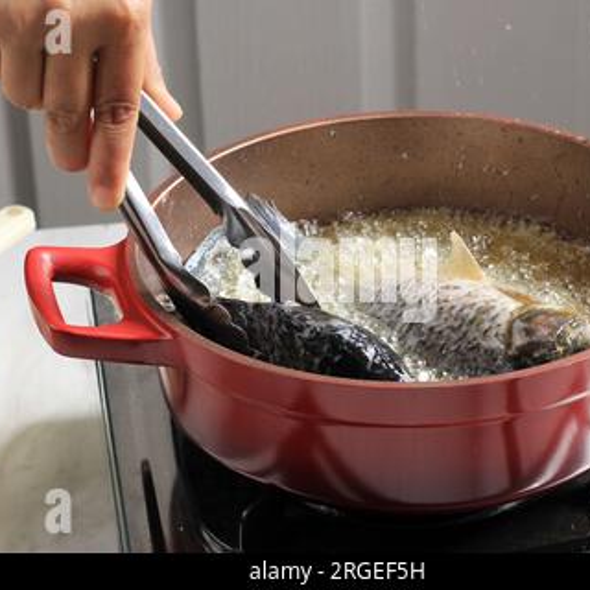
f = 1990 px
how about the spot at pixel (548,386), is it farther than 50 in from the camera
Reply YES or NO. NO.
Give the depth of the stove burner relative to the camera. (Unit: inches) 34.1 in.
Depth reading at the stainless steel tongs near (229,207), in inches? 35.9 in.
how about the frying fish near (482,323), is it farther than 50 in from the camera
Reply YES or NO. NO.
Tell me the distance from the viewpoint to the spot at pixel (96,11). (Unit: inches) 30.0 in.
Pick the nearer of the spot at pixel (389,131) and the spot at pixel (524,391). The spot at pixel (524,391).
